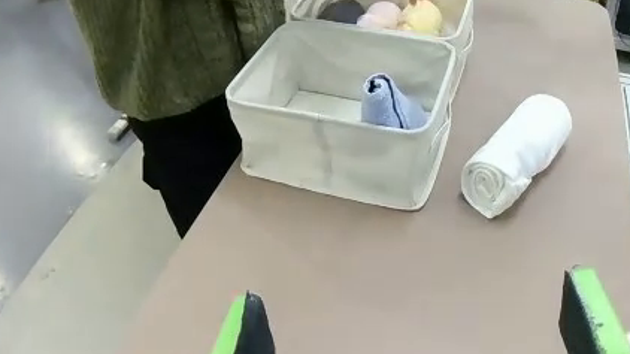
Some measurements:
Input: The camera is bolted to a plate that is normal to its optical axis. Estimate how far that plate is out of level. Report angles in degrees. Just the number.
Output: 45
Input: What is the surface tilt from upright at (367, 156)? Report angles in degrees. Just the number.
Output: 1
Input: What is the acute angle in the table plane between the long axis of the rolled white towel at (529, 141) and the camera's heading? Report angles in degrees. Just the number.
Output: 51
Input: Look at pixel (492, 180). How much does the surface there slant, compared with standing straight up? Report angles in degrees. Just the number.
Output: 0
